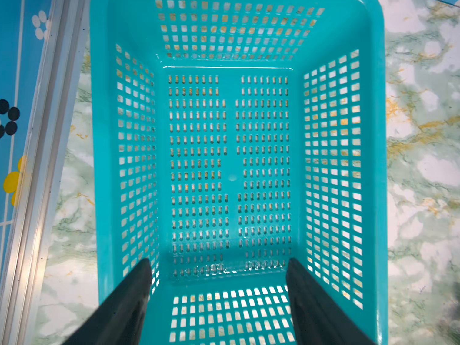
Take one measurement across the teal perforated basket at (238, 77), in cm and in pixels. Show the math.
True size ~ 25.8 cm
Opposite edges: (94, 166), (385, 163)
Apparent size = sqrt((385 - 94)**2 + (166 - 163)**2) = 291 px
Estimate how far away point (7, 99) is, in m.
0.245
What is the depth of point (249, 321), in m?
0.234
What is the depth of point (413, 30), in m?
0.317
